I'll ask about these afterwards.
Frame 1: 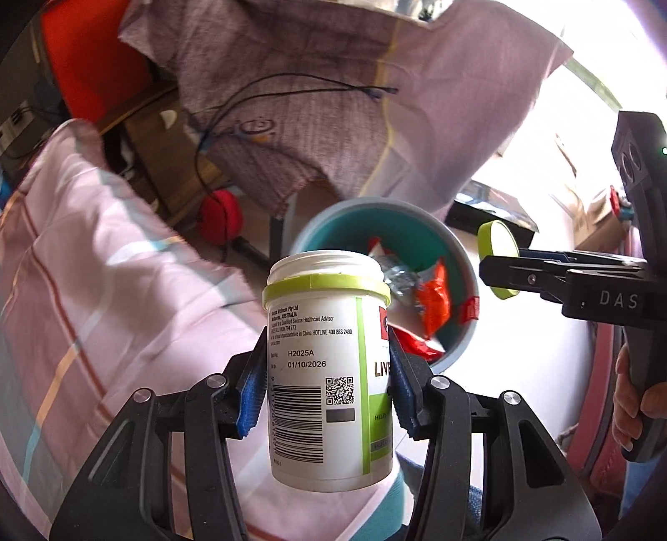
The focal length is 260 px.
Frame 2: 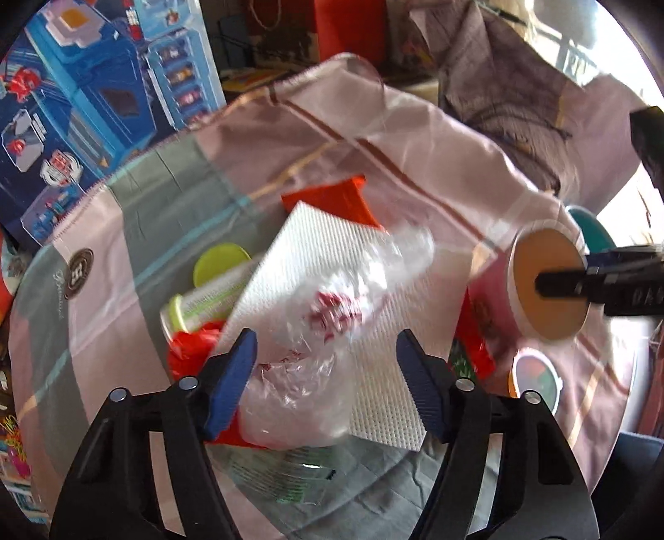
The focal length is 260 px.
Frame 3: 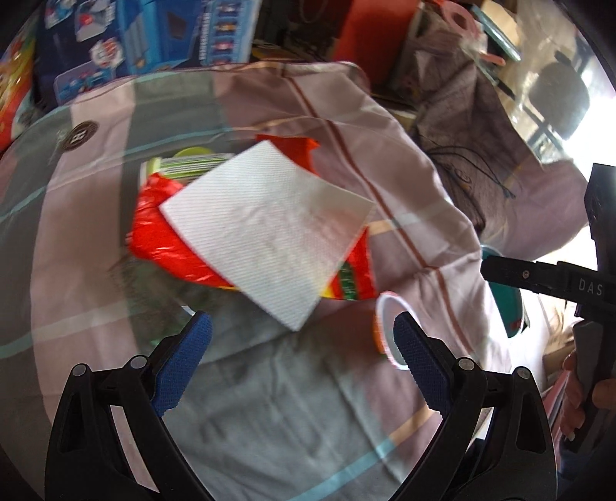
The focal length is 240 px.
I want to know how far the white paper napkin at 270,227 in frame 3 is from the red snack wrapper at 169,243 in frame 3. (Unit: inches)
The distance is about 3.1in.

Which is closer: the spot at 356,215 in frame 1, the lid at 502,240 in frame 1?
Closer: the lid at 502,240 in frame 1

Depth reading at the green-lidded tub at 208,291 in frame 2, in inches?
It's 5.9in away.

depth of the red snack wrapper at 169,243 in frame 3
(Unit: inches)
About 5.7in from the camera.

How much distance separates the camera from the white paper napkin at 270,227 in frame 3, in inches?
7.4in.

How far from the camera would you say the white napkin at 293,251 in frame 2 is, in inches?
That's 6.5in.

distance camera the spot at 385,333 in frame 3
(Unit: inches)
Around 7.0in.

